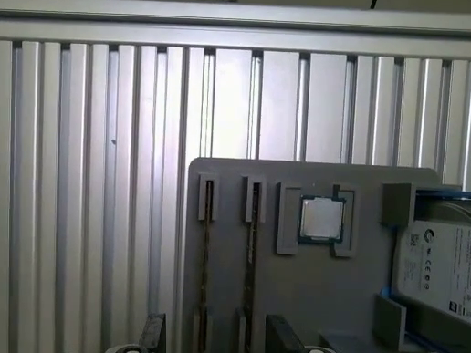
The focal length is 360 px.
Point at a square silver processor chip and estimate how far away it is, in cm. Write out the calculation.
Pixel: (320, 212)
Edge pixels: (320, 240), (323, 198)
Apparent size = √((323 − 320)² + (240 − 198)²) = 42 px
Physical size ≈ 3.3 cm
Distance from the camera = focal length × physical size ÷ apparent size = 360 × 3.3 ÷ 42 = 28.3 cm
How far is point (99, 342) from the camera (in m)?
0.31
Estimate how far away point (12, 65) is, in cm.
29.5
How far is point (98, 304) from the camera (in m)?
0.31
